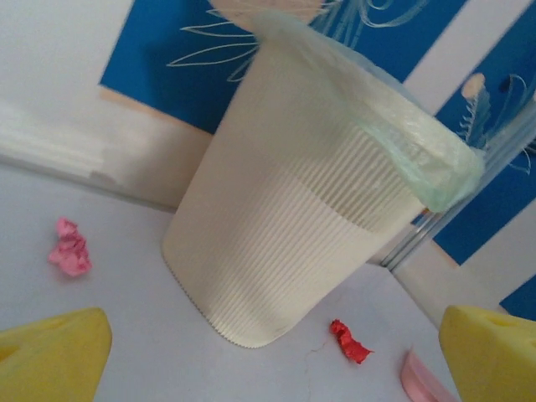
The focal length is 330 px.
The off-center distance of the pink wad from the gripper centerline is 19.2 cm to the left.
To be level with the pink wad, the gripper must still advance 18.7 cm.
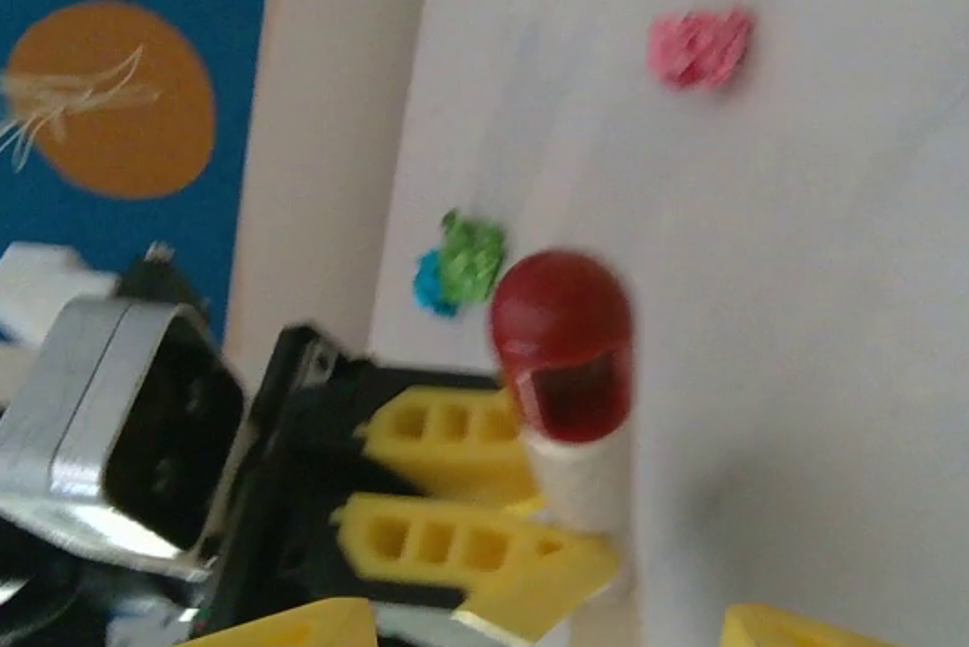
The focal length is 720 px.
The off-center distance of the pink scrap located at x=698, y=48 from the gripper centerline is 6.8 cm to the right.
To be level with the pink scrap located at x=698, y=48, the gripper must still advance 28.5 cm.
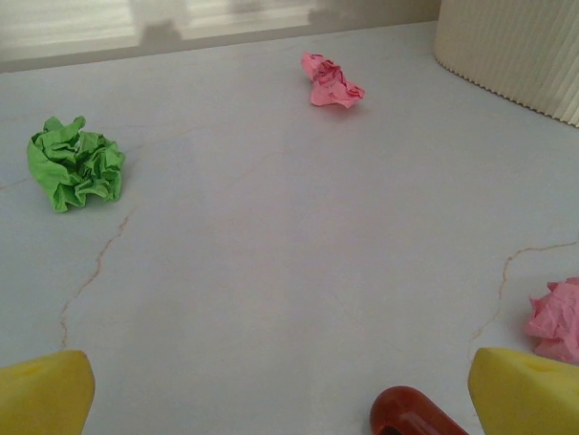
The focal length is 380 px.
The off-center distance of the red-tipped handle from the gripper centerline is 4.3 cm to the right.
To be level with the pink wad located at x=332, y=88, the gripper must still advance 21.8 cm.
